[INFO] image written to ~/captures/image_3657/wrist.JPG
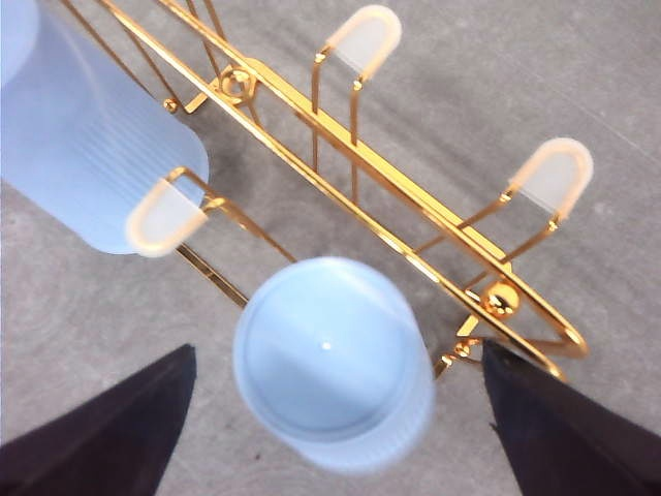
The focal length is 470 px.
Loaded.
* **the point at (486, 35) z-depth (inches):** 12.7
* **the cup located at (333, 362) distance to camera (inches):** 5.4
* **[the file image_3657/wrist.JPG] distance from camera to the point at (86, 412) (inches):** 3.4
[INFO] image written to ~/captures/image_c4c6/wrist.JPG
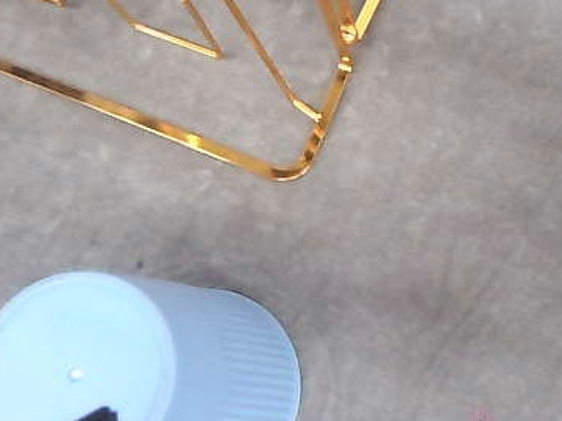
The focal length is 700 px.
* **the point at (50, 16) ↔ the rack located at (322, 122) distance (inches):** 5.7
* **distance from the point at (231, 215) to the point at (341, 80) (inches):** 3.1
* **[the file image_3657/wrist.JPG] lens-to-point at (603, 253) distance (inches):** 11.4
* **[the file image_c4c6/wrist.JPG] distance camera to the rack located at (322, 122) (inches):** 12.4
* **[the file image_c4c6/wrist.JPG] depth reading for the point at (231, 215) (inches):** 12.3
